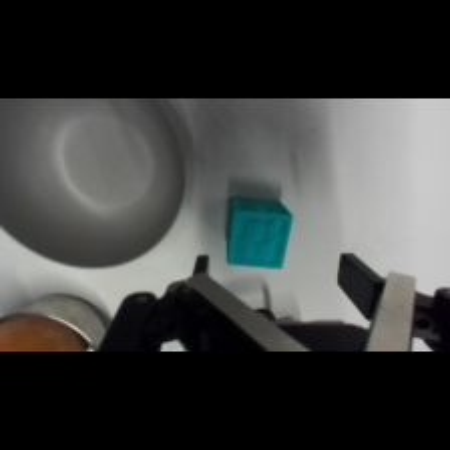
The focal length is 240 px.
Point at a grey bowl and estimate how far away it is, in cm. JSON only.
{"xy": [85, 183], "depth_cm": 25.3}
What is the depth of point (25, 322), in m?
0.25
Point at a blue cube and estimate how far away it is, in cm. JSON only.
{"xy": [258, 230], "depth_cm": 21.7}
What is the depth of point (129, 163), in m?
0.25
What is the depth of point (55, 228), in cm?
23.5
